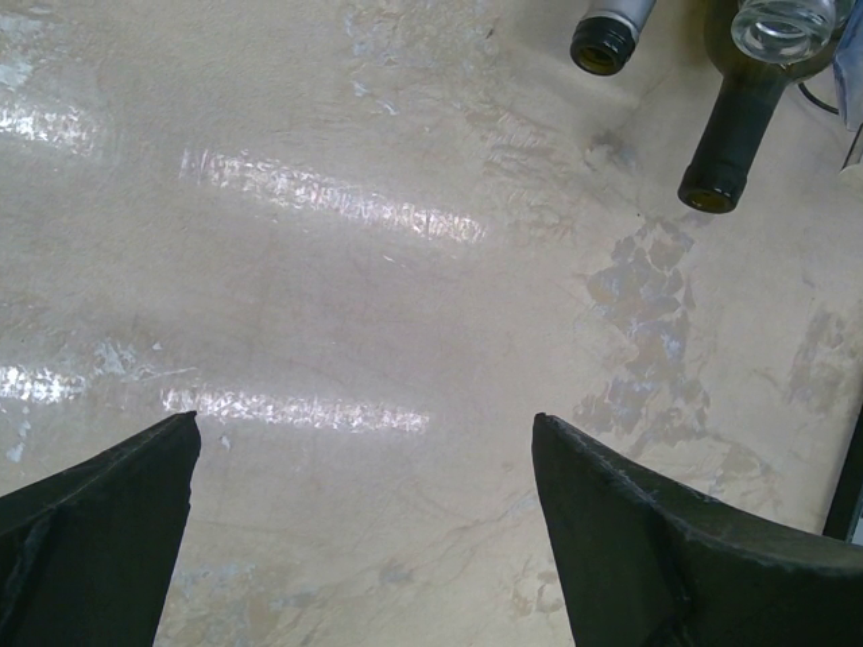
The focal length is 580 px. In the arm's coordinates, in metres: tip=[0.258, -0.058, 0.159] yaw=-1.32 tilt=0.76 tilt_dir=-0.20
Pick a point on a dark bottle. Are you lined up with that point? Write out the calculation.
Dark bottle: pixel (713, 181)
Spot straight below the gripper: (259, 328)
Offset right in the picture ≈ 0.219 m
Offset up in the picture ≈ 0.074 m
Picture right, in the arm's axes = (cos(yaw), sin(yaw)) = (cos(-1.32), sin(-1.32)) = (0.248, -0.969)
Picture up, in the arm's axes = (-sin(yaw), cos(yaw)) = (0.969, 0.248)
Move = offset right · picture right + offset up · picture up = 0.219 · (0.248, -0.969) + 0.074 · (0.969, 0.248) = (0.126, -0.194) m
New position = tip + move = (0.258, -0.058) + (0.126, -0.194) = (0.384, -0.252) m
Distance to move = √(0.126² + (-0.194)²) = 0.231 m
Lined up (within 0.02 m)? 0.231 ≥ 0.02, so no
